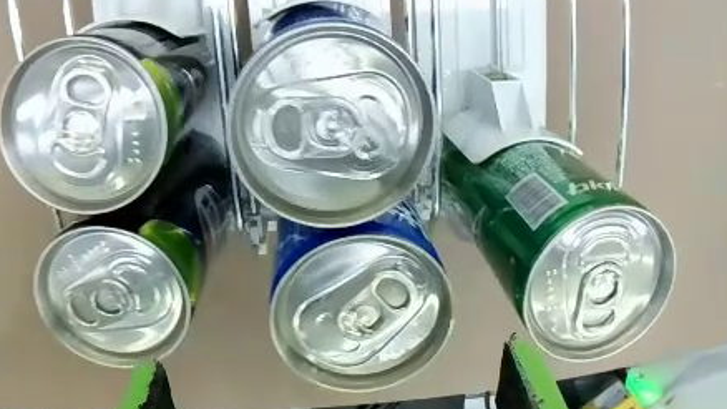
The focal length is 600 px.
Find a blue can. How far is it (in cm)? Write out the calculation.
Location: (362, 293)
Endpoints: (270, 314), (451, 287)
Apparent size = √((451 - 270)² + (314 - 287)²) = 183 px
Real size ≈ 5.0 cm
Distance = focal length × real size / apparent size = 600 × 5.0 / 183 = 16.4 cm
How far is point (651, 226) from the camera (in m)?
0.153
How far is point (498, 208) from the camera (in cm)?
19.1
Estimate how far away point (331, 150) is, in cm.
14.6
